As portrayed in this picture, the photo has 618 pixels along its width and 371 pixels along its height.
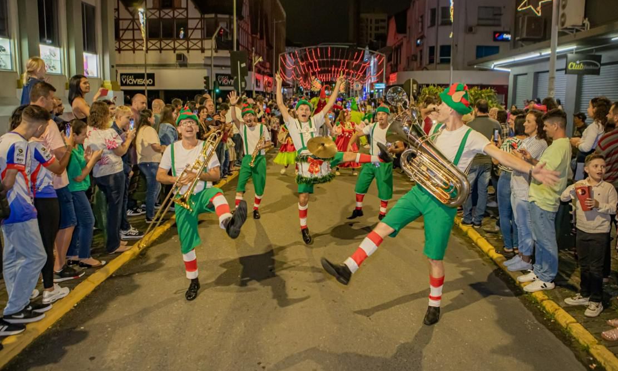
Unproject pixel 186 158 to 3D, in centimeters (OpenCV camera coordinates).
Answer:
(-143, -32, 574)

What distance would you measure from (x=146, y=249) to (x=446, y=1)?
49644 mm

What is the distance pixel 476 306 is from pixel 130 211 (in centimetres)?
689

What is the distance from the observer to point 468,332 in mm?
5006

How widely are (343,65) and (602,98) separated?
15.4 meters

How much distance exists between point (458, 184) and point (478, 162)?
3.99 meters

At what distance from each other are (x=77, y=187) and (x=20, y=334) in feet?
6.80

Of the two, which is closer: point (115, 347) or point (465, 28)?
point (115, 347)

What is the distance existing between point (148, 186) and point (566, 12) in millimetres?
18507

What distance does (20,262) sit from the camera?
4.78 meters

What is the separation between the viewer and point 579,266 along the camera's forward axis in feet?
22.0

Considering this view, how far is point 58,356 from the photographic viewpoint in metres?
4.43

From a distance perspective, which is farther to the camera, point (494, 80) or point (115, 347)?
point (494, 80)

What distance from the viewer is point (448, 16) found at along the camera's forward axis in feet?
163

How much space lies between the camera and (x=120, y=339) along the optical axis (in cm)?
473

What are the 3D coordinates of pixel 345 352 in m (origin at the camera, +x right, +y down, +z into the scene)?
(0.33, 1.51, 4.51)

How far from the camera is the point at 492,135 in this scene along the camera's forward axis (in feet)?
28.5

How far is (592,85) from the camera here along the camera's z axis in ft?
63.2

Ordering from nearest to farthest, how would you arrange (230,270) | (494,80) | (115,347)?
(115,347)
(230,270)
(494,80)

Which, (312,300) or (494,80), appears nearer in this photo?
(312,300)

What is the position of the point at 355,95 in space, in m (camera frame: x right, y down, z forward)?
(4.55, -8.90, 48.67)

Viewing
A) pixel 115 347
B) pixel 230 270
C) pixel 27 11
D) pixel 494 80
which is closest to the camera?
pixel 115 347

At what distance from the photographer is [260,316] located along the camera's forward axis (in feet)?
17.2
